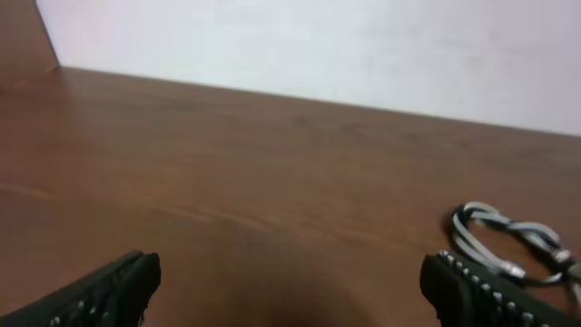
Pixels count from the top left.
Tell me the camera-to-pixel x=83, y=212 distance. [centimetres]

31 cm.

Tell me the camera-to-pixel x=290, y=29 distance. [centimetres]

51 cm.

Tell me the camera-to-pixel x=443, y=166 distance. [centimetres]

45 cm.

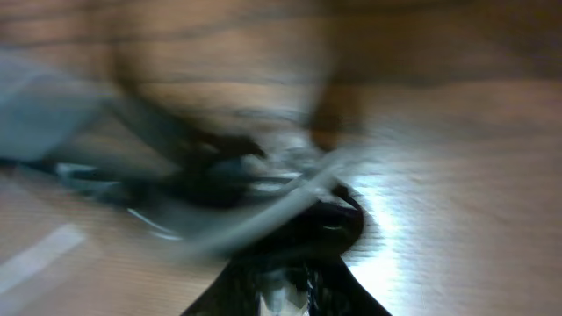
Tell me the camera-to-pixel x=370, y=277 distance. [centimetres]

15 cm.

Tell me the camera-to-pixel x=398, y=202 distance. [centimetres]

13 cm.

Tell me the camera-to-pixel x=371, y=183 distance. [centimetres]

13 cm.

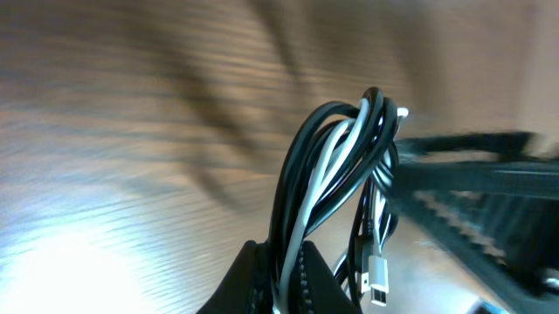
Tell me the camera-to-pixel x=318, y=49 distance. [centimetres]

25 cm.

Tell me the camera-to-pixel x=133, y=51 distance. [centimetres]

16 cm.

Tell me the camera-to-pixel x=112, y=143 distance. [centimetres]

16 cm.

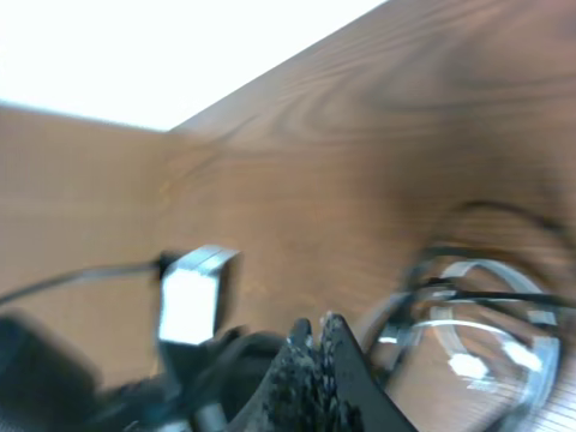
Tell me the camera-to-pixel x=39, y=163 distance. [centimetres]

85 cm.

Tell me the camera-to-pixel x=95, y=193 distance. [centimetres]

91 cm.

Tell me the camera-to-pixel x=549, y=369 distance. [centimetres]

26 cm.

